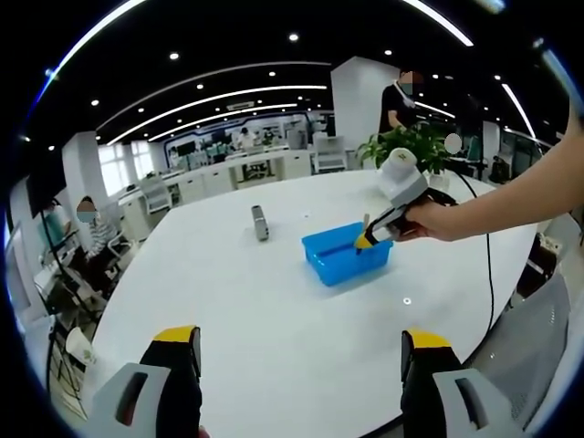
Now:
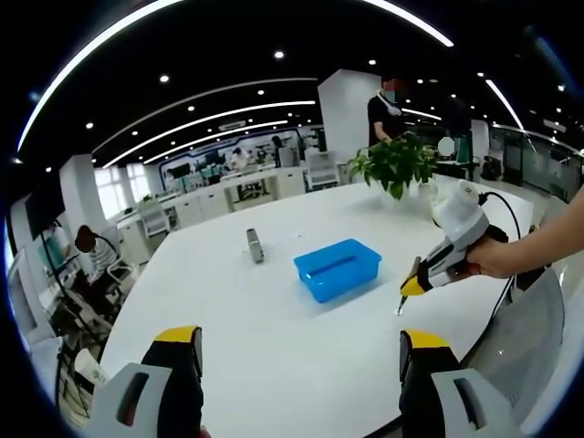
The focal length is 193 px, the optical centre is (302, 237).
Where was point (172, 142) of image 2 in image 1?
[179, 120]
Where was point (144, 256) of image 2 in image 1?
[145, 233]
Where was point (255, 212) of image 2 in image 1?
[261, 190]
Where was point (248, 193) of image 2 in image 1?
[253, 174]
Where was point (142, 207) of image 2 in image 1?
[145, 184]
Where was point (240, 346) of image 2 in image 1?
[240, 328]
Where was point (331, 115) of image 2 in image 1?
[343, 101]
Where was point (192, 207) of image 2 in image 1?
[195, 185]
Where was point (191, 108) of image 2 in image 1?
[199, 86]
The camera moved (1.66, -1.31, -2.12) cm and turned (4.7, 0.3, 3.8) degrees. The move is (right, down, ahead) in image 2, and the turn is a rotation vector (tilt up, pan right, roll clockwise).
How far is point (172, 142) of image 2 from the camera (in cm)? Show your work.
In image 1: (179, 120)
Lens distortion: too large to triangulate
Depth ~ 444.7 cm
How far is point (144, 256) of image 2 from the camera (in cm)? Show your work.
In image 1: (145, 233)
Lens distortion: too large to triangulate
Depth ~ 227.1 cm
